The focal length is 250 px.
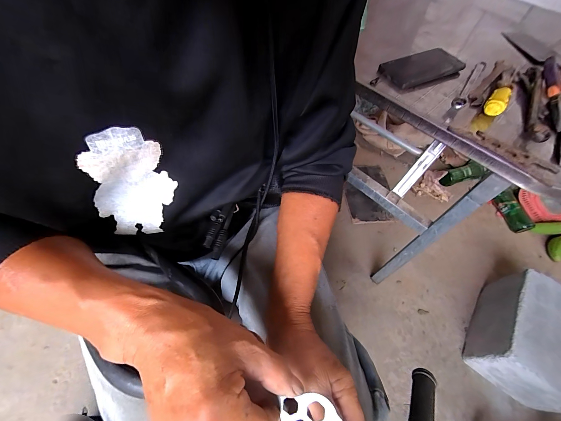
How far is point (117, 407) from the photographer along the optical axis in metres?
0.26

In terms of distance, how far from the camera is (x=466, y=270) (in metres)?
0.94

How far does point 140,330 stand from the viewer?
17.5 cm

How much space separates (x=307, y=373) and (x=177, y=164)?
23.0 centimetres

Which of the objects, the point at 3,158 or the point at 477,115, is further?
the point at 477,115

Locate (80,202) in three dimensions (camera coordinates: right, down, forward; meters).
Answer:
(-0.177, -0.007, 0.218)

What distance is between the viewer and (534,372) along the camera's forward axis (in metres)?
0.58

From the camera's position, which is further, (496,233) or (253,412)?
(496,233)

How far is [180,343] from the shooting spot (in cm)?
16.9

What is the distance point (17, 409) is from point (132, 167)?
92.9 cm

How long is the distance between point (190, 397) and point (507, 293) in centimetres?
99.6

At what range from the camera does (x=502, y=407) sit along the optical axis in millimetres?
689

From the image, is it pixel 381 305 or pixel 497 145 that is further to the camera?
pixel 381 305

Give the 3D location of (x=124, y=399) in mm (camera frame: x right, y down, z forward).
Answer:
(-159, 193, 252)

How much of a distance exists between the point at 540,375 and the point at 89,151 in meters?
0.95

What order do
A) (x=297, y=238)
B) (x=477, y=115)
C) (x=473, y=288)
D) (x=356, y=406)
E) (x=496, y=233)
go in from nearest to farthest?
(x=356, y=406), (x=297, y=238), (x=477, y=115), (x=473, y=288), (x=496, y=233)

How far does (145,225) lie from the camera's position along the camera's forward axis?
0.936 feet

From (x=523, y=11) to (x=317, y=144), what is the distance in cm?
115.7

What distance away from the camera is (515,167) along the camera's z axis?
407 mm

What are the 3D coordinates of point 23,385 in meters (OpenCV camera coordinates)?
(-0.722, 0.490, 0.695)

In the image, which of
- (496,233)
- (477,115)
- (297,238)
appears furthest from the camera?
(496,233)

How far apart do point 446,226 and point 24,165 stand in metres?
0.67

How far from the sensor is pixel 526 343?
603 mm
